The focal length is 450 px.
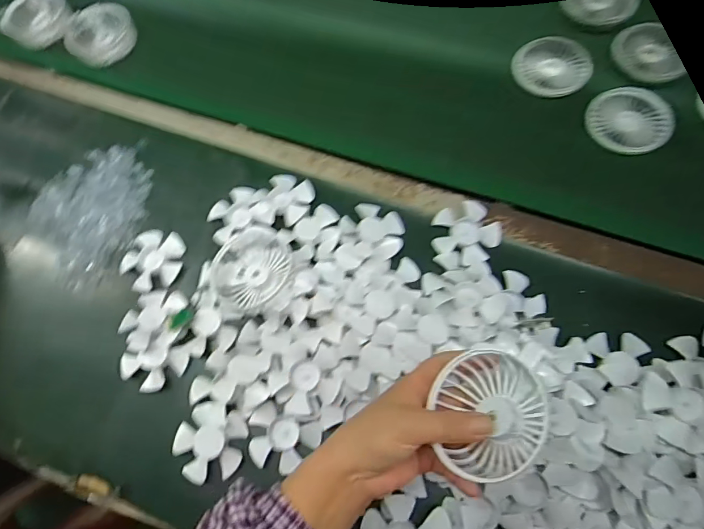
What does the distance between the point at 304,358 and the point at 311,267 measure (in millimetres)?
101

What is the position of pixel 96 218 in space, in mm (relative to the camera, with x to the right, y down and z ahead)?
(-311, -56, 545)

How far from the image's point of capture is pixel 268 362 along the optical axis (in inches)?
18.05

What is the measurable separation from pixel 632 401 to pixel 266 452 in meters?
0.339

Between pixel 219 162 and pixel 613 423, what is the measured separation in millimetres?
504

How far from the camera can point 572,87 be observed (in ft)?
1.849

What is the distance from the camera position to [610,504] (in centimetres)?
37.1

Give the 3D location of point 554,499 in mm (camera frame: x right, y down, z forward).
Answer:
(172, 200, 381)

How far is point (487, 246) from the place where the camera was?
0.486 m

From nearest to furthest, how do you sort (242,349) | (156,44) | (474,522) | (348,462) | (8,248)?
1. (348,462)
2. (474,522)
3. (242,349)
4. (8,248)
5. (156,44)

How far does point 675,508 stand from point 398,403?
23.6 centimetres

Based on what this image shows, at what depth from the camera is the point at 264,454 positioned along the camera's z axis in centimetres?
43.1

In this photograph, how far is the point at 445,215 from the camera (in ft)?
1.638

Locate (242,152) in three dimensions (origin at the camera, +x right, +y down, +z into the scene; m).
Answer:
(-0.140, -0.143, 0.571)

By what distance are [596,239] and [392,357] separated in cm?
26.9

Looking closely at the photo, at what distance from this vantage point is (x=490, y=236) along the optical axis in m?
0.486

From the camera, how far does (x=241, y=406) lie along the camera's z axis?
44.8cm

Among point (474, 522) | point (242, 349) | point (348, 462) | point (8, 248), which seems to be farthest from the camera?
point (8, 248)

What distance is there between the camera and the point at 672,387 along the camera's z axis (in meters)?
0.400

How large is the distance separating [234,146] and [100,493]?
16.31 inches

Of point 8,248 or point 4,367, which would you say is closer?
point 4,367

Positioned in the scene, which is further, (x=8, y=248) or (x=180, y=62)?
(x=180, y=62)
